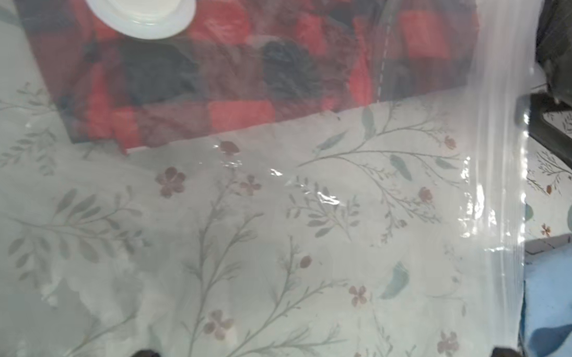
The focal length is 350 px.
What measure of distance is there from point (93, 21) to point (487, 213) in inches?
11.36

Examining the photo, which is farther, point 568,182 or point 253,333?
point 568,182

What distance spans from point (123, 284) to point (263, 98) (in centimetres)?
12.8

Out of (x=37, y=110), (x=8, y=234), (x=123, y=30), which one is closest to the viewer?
(x=8, y=234)

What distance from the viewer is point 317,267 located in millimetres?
209

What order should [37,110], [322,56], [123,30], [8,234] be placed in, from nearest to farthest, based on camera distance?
[8,234]
[37,110]
[123,30]
[322,56]

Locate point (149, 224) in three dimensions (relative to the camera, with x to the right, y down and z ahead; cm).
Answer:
(-7.1, 2.3, 20.1)

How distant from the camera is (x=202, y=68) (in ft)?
0.772

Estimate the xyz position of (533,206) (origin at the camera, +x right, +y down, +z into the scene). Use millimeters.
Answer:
(194, 21, 250)

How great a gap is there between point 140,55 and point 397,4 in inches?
8.02

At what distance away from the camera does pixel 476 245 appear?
231 millimetres

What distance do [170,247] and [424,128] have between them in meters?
0.188

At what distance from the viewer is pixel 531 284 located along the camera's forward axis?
9.00 inches

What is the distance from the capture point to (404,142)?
9.68 inches

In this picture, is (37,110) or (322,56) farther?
(322,56)

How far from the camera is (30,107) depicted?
0.690ft

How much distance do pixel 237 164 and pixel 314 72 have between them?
0.283 feet

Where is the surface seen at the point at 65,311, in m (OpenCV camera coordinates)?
(-0.102, 0.059, 0.183)

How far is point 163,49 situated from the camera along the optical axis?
234 mm

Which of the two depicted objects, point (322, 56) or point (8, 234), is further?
point (322, 56)

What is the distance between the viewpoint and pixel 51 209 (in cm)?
19.6

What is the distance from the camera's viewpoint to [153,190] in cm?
20.7
